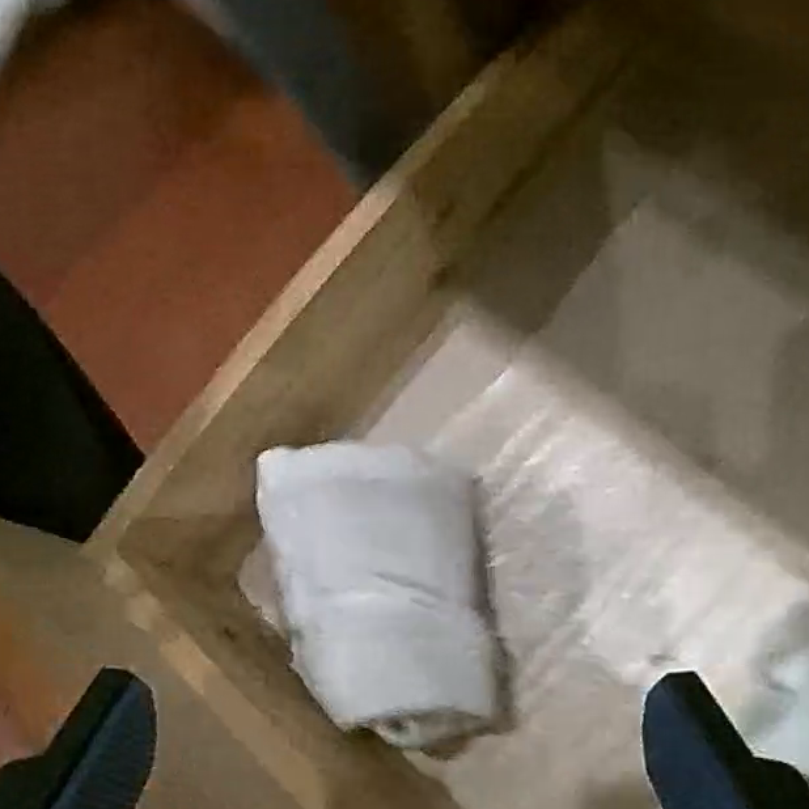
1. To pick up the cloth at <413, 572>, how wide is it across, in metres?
0.063
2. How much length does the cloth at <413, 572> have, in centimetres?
9.6
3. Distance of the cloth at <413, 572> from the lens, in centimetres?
24.4
